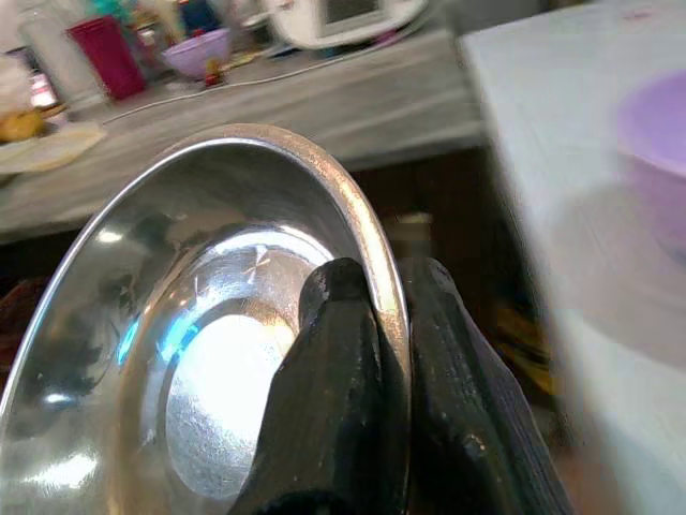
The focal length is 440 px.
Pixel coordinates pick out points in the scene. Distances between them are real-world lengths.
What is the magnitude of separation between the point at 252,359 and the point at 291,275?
0.098 ft

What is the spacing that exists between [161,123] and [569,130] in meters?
0.572

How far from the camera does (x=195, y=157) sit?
136mm

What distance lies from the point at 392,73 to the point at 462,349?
509 mm

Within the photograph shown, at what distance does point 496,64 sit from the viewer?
44.8 centimetres

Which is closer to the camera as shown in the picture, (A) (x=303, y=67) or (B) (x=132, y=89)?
(A) (x=303, y=67)

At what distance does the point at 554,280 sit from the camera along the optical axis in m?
0.200

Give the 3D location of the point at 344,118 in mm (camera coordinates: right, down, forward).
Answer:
(0, -138, 443)

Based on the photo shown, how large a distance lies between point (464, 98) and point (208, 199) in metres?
0.317

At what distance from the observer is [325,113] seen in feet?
1.563

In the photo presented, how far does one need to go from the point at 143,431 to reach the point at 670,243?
9.14 inches

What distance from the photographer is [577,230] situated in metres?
0.217

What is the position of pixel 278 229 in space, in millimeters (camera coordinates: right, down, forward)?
(-22, -8, 148)

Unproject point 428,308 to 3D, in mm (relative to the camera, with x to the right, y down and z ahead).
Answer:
(14, 9, 73)

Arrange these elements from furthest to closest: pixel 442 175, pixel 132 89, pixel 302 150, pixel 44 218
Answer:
pixel 132 89 > pixel 44 218 > pixel 442 175 > pixel 302 150

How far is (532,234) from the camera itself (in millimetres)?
232

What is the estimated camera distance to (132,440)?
0.519 ft

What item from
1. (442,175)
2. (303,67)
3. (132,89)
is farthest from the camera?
(132,89)

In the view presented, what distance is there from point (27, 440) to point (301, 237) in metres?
0.117

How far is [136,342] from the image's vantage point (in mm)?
168

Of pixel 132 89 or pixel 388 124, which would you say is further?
pixel 132 89

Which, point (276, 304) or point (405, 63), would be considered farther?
point (405, 63)

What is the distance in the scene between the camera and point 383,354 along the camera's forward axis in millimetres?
70
